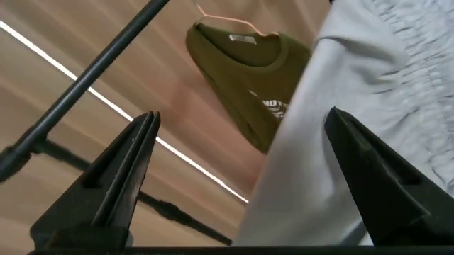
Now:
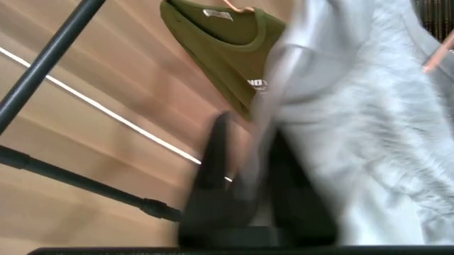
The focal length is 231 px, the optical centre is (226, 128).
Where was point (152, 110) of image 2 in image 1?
[169, 120]
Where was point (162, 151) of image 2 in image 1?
[173, 159]
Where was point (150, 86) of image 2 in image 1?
[169, 98]
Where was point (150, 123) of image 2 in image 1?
[165, 131]
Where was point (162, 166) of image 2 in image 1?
[171, 173]
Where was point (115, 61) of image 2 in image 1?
[141, 73]
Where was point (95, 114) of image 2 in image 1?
[118, 119]
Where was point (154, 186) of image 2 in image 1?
[163, 192]
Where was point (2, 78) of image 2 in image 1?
[45, 81]
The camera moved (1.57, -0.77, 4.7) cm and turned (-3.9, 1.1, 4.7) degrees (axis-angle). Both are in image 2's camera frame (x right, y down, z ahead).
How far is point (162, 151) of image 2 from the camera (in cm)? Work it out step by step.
In image 1: (173, 159)
Lens distortion: small
Without the rotation = (173, 159) rotated by (3.9, -1.1, -4.7) degrees = (171, 148)
Shift in x = 171 - 162 = 9 px, too small to triangulate
Depth ≈ 69.3 cm
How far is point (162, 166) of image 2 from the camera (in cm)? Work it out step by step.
In image 1: (171, 173)
Lens distortion: small
Without the rotation = (171, 173) rotated by (3.9, -1.1, -4.7) degrees = (170, 162)
Shift in x = 170 - 162 = 8 px, too small to triangulate
Depth ≈ 70.9 cm
